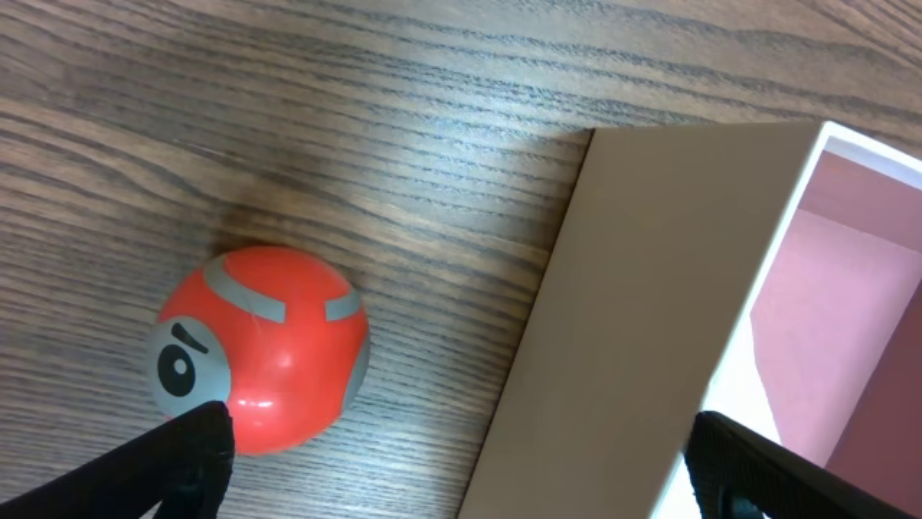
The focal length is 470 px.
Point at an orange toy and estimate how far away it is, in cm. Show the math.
Location: (257, 345)
Edges: (169, 298), (353, 394)
Size in pixels = sqrt((353 - 169)^2 + (394 - 298)^2) = 208 px
Real size ≈ 5.4 cm
Depth = focal length * real size / size in pixels = 470 * 5.4 / 208 = 12.2 cm
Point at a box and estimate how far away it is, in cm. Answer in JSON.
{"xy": [738, 222], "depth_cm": 9.7}
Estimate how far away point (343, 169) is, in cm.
15.8
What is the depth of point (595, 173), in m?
0.162
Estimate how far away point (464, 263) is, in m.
0.175
